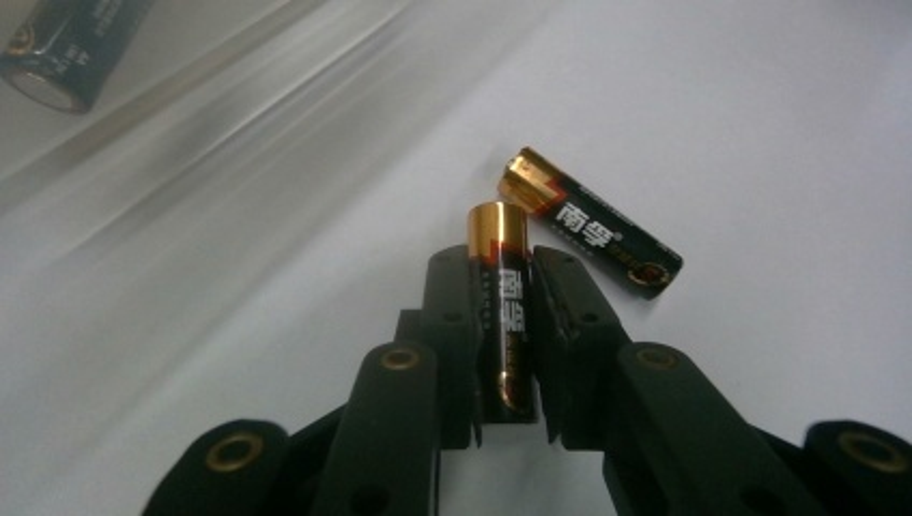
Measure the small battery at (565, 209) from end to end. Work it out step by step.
Real size ≈ 4.9 cm
Opposite edges: (506, 166), (668, 283)
Apparent size = √((668 - 506)² + (283 - 166)²) = 200 px
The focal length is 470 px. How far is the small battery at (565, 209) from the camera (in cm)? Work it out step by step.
Distance from the camera = focal length · real size / apparent size = 470 · 4.9 / 200 = 11.5 cm
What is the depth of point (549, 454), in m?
0.109
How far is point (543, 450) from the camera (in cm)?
10.9
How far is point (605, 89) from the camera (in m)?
0.150
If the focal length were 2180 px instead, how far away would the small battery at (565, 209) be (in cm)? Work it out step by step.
Distance from the camera = focal length · real size / apparent size = 2180 · 4.9 / 200 = 53.4 cm
